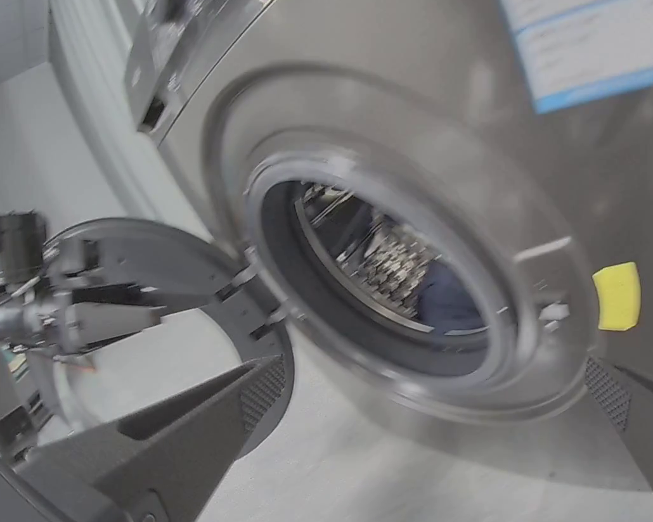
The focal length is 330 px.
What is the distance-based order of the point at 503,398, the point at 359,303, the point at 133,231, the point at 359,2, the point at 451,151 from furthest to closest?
the point at 359,303, the point at 133,231, the point at 503,398, the point at 451,151, the point at 359,2

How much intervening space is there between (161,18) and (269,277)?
348mm

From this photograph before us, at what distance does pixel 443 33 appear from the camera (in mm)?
116

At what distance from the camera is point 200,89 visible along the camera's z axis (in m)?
0.279

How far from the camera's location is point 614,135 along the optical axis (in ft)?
0.307

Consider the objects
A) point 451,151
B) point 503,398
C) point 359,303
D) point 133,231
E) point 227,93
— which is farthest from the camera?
point 359,303

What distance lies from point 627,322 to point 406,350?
12.72 inches

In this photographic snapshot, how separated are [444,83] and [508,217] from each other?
0.280 feet

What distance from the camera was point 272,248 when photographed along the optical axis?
43.5cm

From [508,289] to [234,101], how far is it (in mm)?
266

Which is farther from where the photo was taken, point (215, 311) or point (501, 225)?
point (215, 311)

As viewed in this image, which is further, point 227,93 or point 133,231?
point 133,231

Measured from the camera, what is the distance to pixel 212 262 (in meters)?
0.458

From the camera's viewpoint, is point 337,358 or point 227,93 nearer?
point 227,93

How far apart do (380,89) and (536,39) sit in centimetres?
8.9

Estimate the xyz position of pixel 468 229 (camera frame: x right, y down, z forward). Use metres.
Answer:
(0.089, -0.019, 0.196)

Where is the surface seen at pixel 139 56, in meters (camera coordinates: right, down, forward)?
(-0.237, -0.222, 0.334)

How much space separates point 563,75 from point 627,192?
0.064m

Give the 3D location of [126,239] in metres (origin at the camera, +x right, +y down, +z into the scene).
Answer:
(-0.266, -0.019, 0.427)

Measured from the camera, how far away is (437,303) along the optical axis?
1.474ft

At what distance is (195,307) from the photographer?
1.558 ft

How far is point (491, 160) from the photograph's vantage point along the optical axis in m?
0.146

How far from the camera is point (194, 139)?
35.7 centimetres
